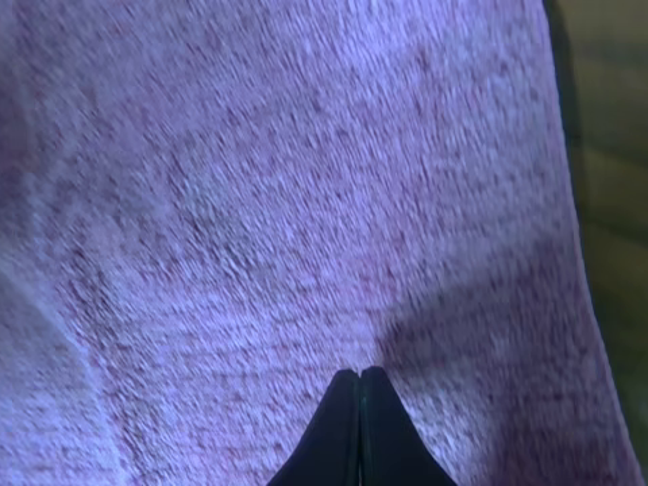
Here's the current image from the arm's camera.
Q1. What is the distance between the camera and the spot at x=492, y=250?
(A) 101 millimeters
(B) 47 millimeters
(C) 148 millimeters
(D) 68 millimeters
A1. (A)

Q2. What is the distance between the camera and the spot at x=228, y=384?
(A) 134 millimeters
(B) 196 millimeters
A2. (A)

Q3. What is the distance between the camera and the spot at x=162, y=398?
(A) 89 millimeters
(B) 54 millimeters
(C) 33 millimeters
(D) 145 millimeters
A3. (D)

